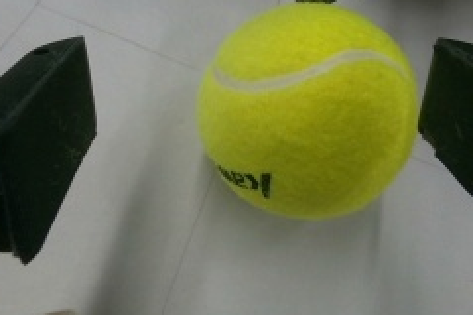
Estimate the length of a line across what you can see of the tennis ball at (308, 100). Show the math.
True size ≈ 6.1 cm
Edge pixels: (308, 2), (308, 217)
Size in the image = 217 − 2 = 215 px
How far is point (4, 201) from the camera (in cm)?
7.0
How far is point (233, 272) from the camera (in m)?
0.140
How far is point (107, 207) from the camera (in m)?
0.142
